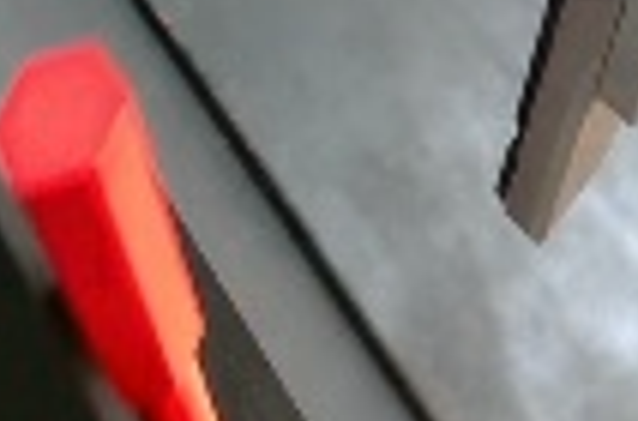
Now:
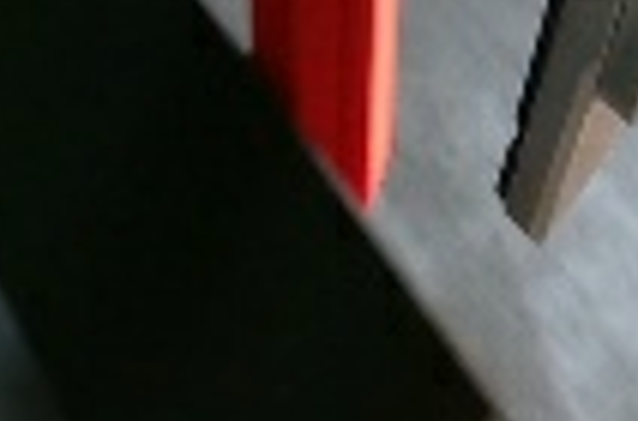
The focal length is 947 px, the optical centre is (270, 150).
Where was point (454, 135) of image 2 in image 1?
[429, 138]
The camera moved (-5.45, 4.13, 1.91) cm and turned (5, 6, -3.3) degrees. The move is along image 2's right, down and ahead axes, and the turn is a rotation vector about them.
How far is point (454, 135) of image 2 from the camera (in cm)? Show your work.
Match in image 1: (429, 138)
Lens distortion: small
With the camera's turn undone = (429, 138) rotated by (-5, -6, 3.3) degrees = (327, 227)
Disparity in x = 327 - 454 = -127 px
Pixels from centre = 327 - 270 = 57 px
Depth = (focal length × move right - pixels from centre × move ahead) / disparity = (947 × (-5.45) - 57 × 1.91) / (-127) = (-5161.15 - 108.87) / (-127) = -5270.02 / (-127) = 41.5 cm
